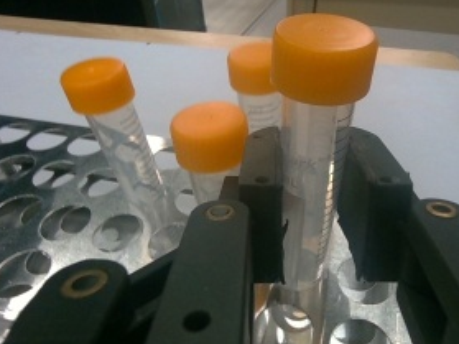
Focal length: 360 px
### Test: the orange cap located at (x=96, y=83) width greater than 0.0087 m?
yes

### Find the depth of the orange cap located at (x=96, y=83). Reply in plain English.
The z-distance from the camera to the orange cap located at (x=96, y=83) is 0.112 m.

